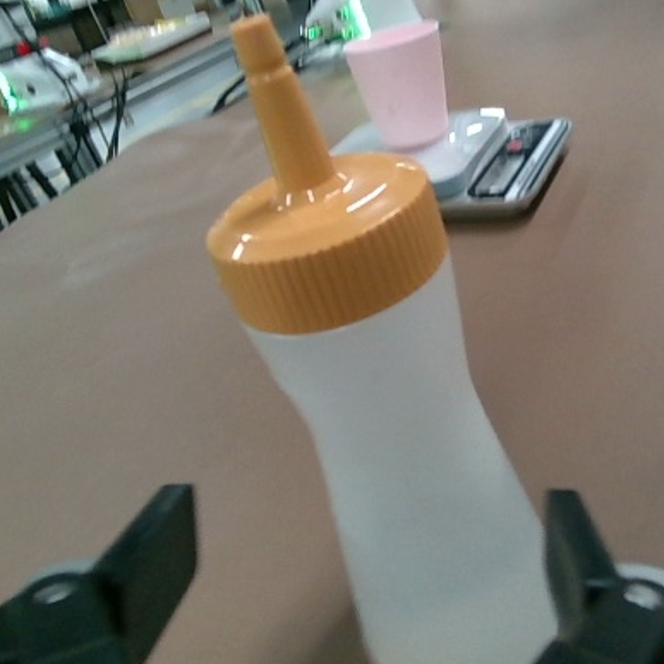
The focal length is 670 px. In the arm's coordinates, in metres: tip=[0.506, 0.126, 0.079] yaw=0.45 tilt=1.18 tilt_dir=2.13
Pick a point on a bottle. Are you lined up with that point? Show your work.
Bottle: at (330, 254)
Where the gripper would land if it went straight down: (375, 508)
Gap right in the image ≈ 0.013 m, after correcting for the viewing angle (in raw pixels, the point is left of the landing spot)
Gap up in the image ≈ -0.002 m
Image right, in the arm's axes = (cos(yaw), sin(yaw)) = (cos(0.45), sin(0.45)) = (0.900, 0.435)
Image up, in the arm's axes = (-sin(yaw), cos(yaw)) = (-0.435, 0.900)
Move = gap right · image right + gap up · image up = 0.013 · (0.900, 0.435) + (-0.002) · (-0.435, 0.900) = (0.013, 0.004) m
New position = tip + move = (0.506, 0.126) + (0.013, 0.004) = (0.519, 0.130) m
Distance to move = √(0.013² + 0.004²) = 0.014 m
Lined up (within 0.02 m)? 0.014 < 0.02, so yes
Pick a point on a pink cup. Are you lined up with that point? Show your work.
Pink cup: at (398, 71)
Where the gripper would land if it went straight down: (375, 508)
Gap right in the image ≈ 0.006 m
Gap up in the image ≈ 0.381 m
Image right, in the arm's axes = (cos(yaw), sin(yaw)) = (cos(0.45), sin(0.45)) = (0.900, 0.435)
Image up, in the arm's axes = (-sin(yaw), cos(yaw)) = (-0.435, 0.900)
Move = gap right · image right + gap up · image up = 0.006 · (0.900, 0.435) + 0.381 · (-0.435, 0.900) = (-0.160, 0.346) m
New position = tip + move = (0.506, 0.126) + (-0.160, 0.346) = (0.346, 0.472) m
Distance to move = √((-0.160)² + 0.346²) = 0.381 m
Lined up (within 0.02 m)? 0.381 ≥ 0.02, so no
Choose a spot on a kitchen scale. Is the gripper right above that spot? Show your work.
Kitchen scale: at (493, 162)
Where the gripper would land if it went straight down: (375, 508)
Gap right in the image ≈ 0.057 m
Gap up in the image ≈ 0.362 m
Image right, in the arm's axes = (cos(yaw), sin(yaw)) = (cos(0.45), sin(0.45)) = (0.900, 0.435)
Image up, in the arm's axes = (-sin(yaw), cos(yaw)) = (-0.435, 0.900)
Move = gap right · image right + gap up · image up = 0.057 · (0.900, 0.435) + 0.362 · (-0.435, 0.900) = (-0.106, 0.351) m
New position = tip + move = (0.506, 0.126) + (-0.106, 0.351) = (0.400, 0.477) m
Distance to move = √((-0.106)² + 0.351²) = 0.367 m
Lined up (within 0.02 m)? 0.367 ≥ 0.02, so no
